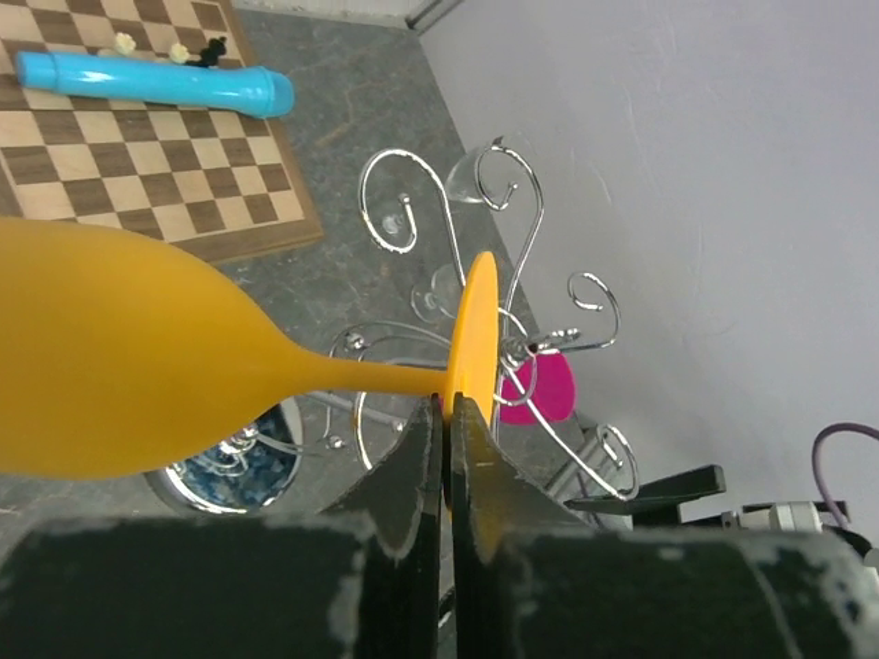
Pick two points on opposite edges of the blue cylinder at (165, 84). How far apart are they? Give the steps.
True size ≈ 23.0 cm
Edges: (18, 74), (293, 94)
Apparent size = √((293 - 18)² + (94 - 74)²) = 276 px
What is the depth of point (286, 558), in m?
0.032
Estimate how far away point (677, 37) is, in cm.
75.1
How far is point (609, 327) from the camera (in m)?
0.938
